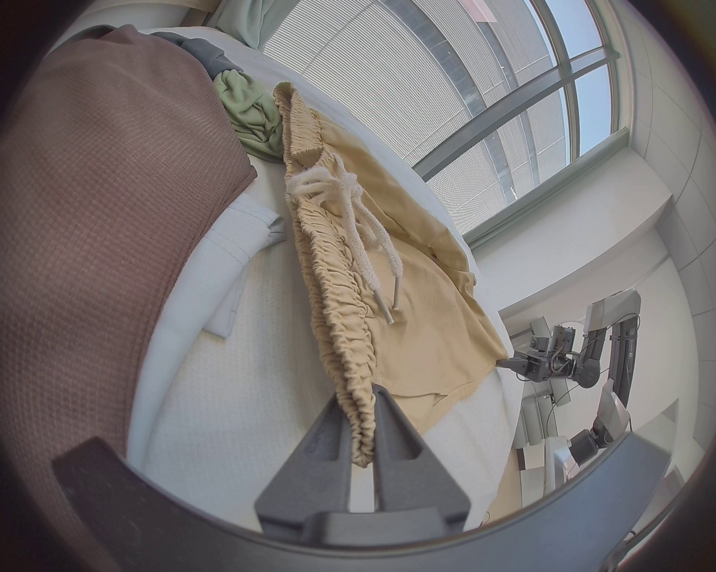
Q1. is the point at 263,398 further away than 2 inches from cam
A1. yes

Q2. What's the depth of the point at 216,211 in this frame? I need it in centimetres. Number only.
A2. 8.2

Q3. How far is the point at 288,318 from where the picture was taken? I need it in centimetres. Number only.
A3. 10.8

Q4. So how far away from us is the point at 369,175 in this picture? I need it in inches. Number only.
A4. 6.7

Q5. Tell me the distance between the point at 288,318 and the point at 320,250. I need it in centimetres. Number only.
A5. 4.6

